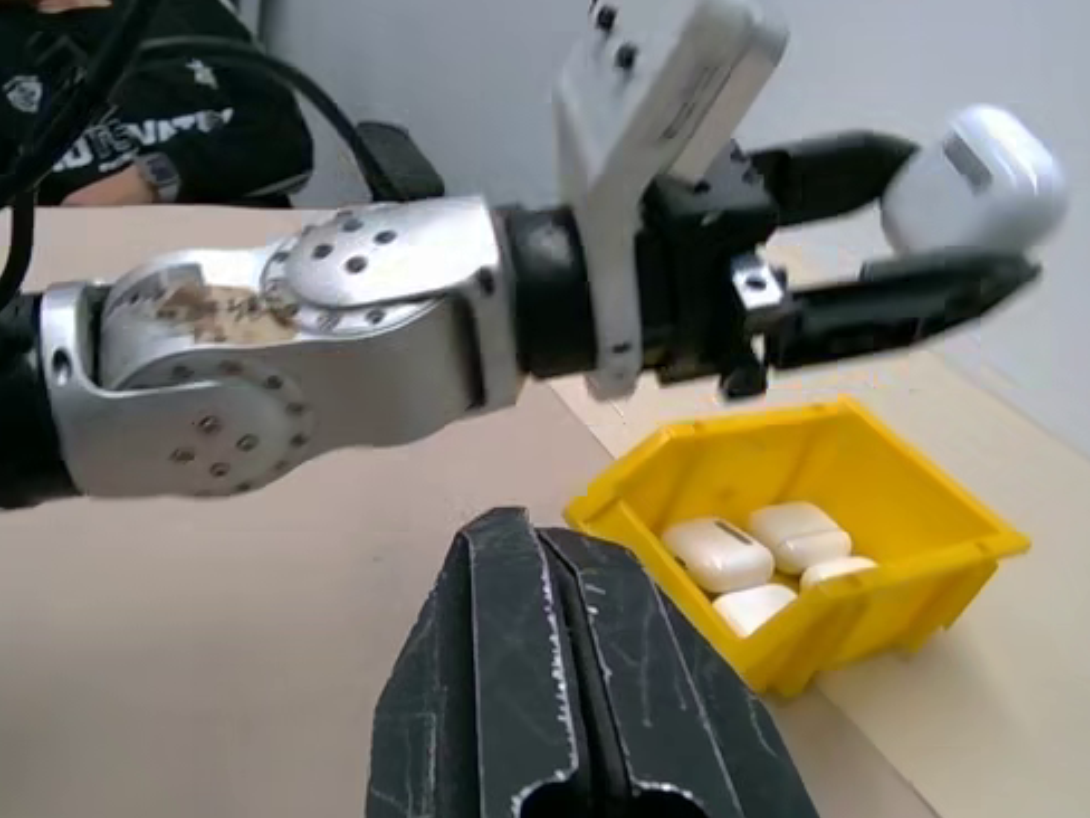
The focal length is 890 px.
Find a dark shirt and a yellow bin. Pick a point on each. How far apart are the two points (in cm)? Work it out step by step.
Dark shirt: at (101, 97), depth ≈ 19.6 cm
Yellow bin: at (905, 495), depth ≈ 44.1 cm
Difference across the image ≈ 31.3 cm
Depth difference = 44.1 - 19.6 = 24.5 cm
Distance = sqrt(difference across the image^2 + depth difference^2) = sqrt(31.3^2 + 24.5^2) = 39.7 cm
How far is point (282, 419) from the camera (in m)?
0.235
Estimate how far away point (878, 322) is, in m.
0.241
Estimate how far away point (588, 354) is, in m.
0.251
